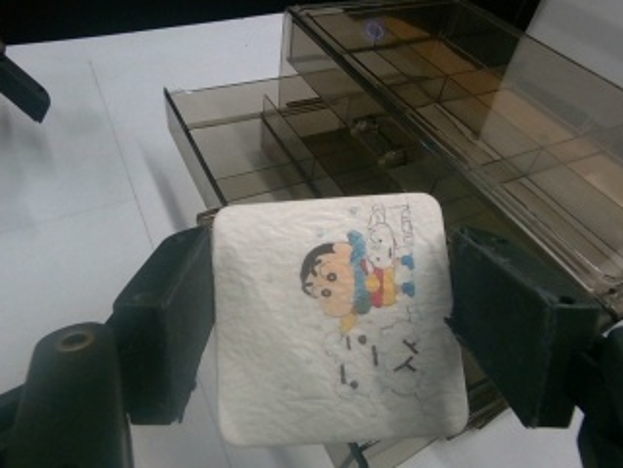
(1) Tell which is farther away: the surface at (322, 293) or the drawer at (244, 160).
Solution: The drawer at (244, 160)
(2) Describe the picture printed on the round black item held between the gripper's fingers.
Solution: The item held between the fingers is not round and black but a white square with rounded corners, printed with a cartoon child.
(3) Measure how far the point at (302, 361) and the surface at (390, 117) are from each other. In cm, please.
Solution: 13.8 centimetres
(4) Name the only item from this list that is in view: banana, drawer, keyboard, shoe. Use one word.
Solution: Drawer
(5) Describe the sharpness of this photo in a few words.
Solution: Slightly soft and low resolution
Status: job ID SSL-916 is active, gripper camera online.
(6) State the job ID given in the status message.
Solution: The job ID is SSL-916.
